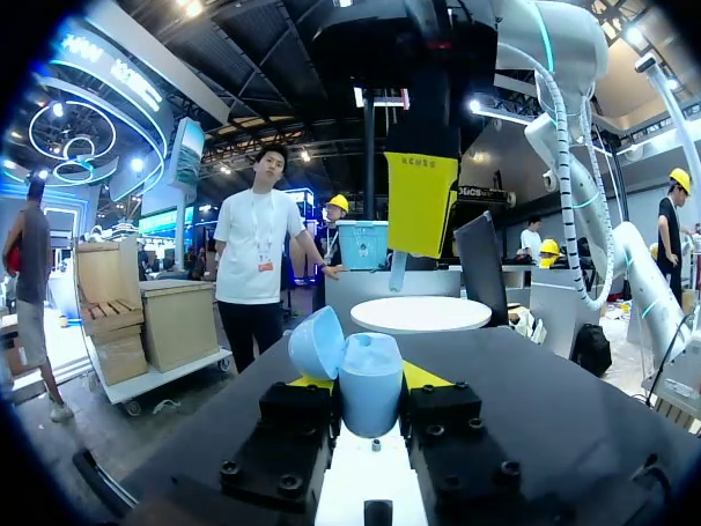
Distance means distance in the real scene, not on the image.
The distance of point (485, 170) from point (208, 393) is about 6.49m.
The image puts point (178, 252) at a depth of 2.68m.
Of the pair point (272, 247) and point (206, 428), the one farther out is point (272, 247).
Between point (312, 123) and point (272, 247), the distance is 5.12m.
